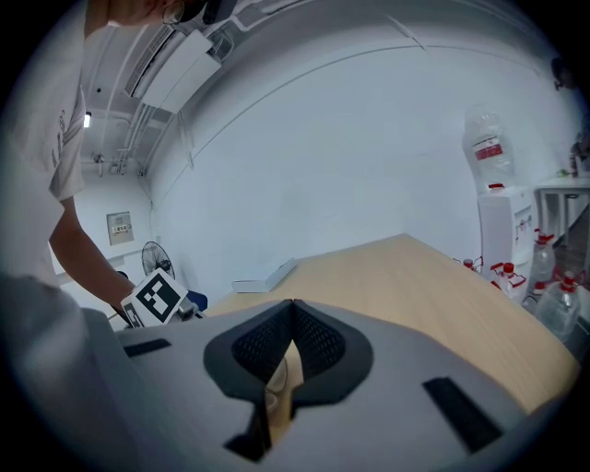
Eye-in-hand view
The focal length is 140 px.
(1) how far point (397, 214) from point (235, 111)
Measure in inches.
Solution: Approximately 63.7 in
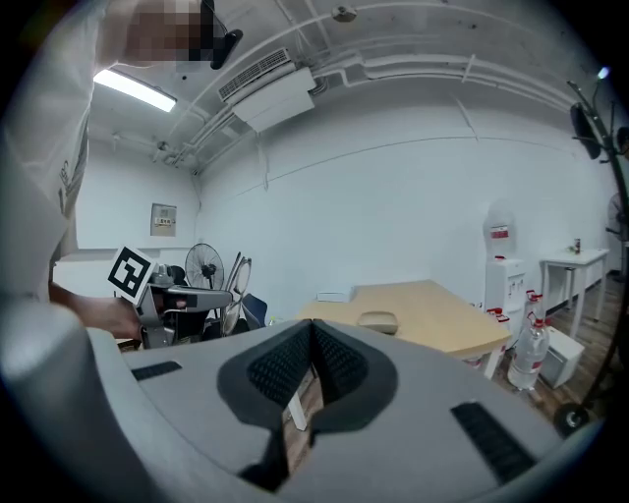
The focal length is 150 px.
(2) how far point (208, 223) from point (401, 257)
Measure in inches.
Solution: Approximately 118.3 in
